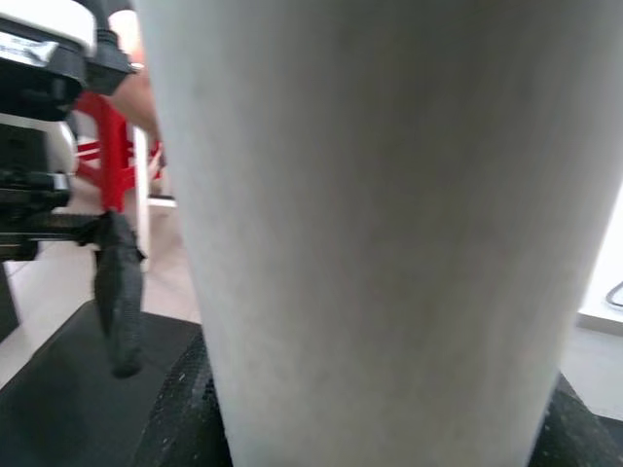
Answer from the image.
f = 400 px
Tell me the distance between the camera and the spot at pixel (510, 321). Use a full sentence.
Seen from the camera, the spot at pixel (510, 321) lies at a depth of 5.0 centimetres.
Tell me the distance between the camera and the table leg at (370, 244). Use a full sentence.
Seen from the camera, the table leg at (370, 244) lies at a depth of 4.5 centimetres.
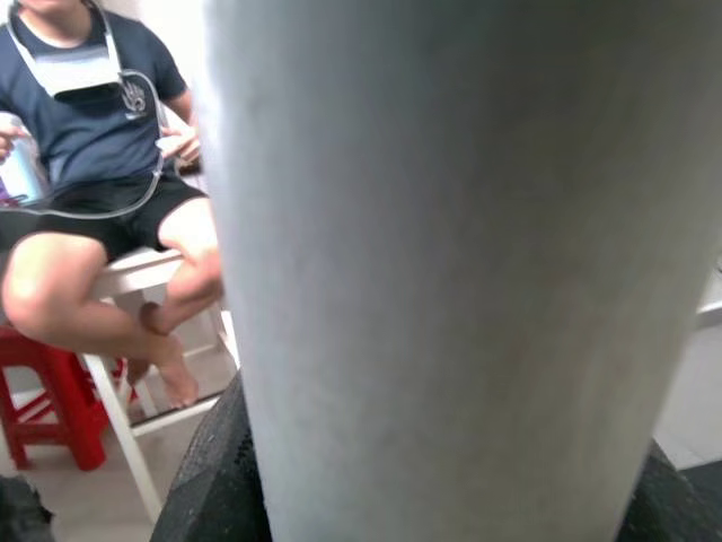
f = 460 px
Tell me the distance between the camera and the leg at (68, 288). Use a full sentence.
Seen from the camera, the leg at (68, 288) lies at a depth of 86.2 centimetres.
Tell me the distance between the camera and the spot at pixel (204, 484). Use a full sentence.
Seen from the camera, the spot at pixel (204, 484) lies at a depth of 6.1 centimetres.
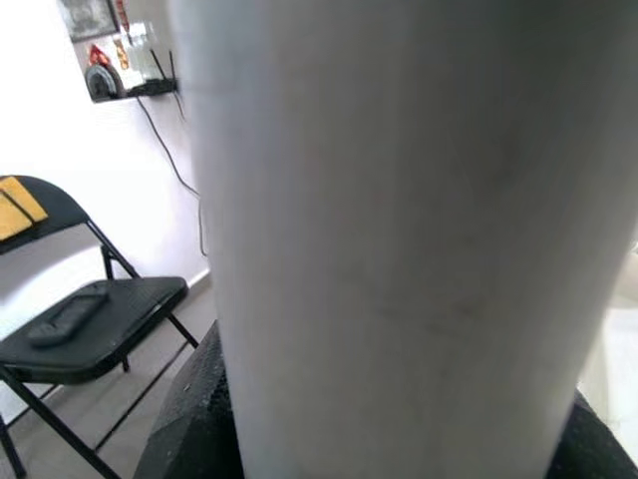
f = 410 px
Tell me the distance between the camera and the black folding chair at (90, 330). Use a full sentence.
Seen from the camera, the black folding chair at (90, 330) lies at a depth of 85.2 centimetres.
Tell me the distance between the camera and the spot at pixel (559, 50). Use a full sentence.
Seen from the camera, the spot at pixel (559, 50) lies at a depth of 4.1 centimetres.
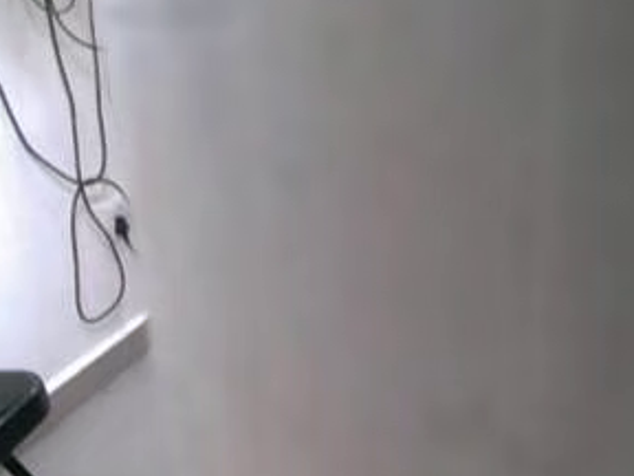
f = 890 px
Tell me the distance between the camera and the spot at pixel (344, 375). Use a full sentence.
Seen from the camera, the spot at pixel (344, 375) lies at a depth of 5.2 centimetres.
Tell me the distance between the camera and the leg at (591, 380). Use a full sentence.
Seen from the camera, the leg at (591, 380) lies at a depth of 4.7 centimetres.
